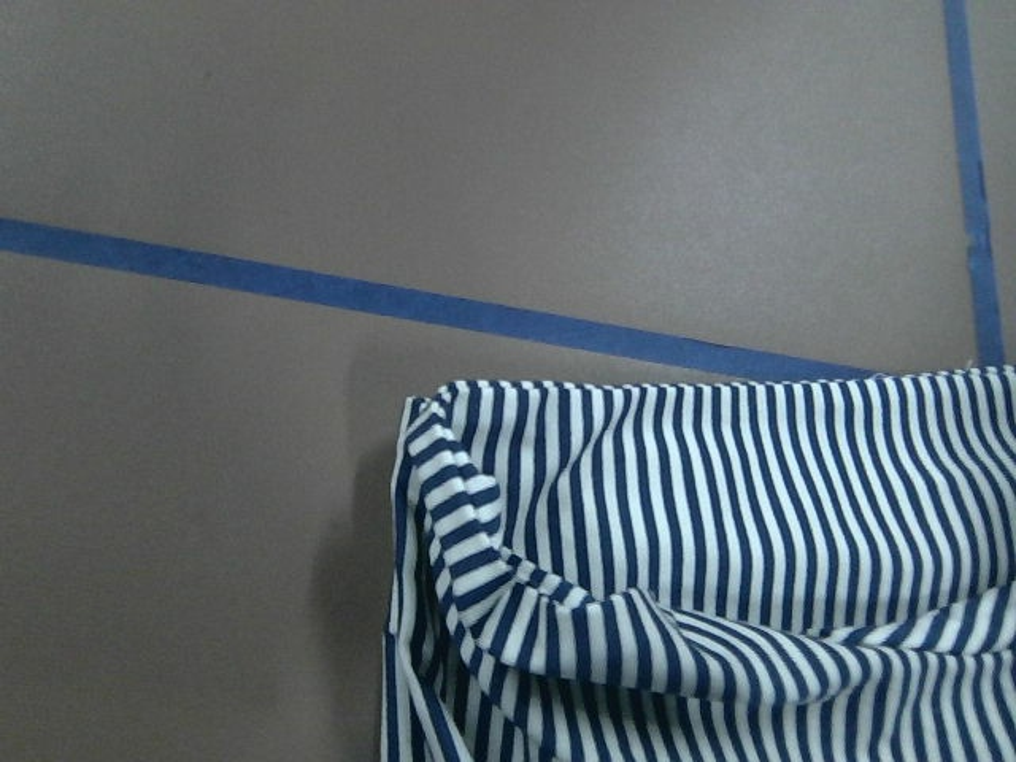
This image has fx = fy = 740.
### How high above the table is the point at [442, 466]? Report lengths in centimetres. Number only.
2.8

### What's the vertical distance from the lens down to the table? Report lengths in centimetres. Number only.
20.6

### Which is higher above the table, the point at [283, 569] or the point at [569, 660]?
point at [569, 660]

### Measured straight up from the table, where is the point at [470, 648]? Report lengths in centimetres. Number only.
2.2

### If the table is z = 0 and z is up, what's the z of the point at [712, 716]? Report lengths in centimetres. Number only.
1.6

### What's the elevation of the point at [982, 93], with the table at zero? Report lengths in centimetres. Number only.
0.0

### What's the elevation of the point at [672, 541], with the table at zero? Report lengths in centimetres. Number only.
1.6

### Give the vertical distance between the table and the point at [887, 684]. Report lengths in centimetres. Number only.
1.7

